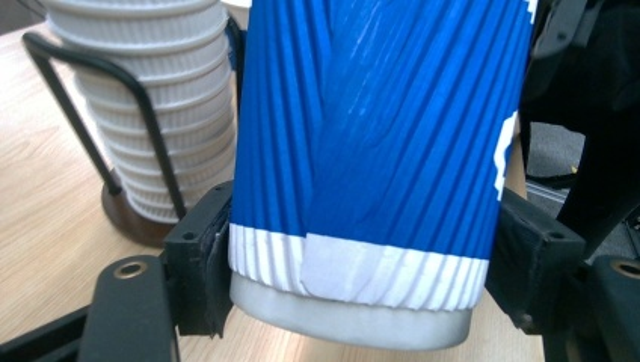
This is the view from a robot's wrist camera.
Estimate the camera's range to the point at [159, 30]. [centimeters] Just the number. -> 13.6
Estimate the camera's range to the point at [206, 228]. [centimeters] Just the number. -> 7.0
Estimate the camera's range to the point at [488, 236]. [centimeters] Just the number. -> 6.5
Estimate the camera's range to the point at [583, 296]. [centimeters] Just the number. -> 6.2
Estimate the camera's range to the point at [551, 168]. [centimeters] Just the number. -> 134.6
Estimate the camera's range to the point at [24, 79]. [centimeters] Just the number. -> 32.8
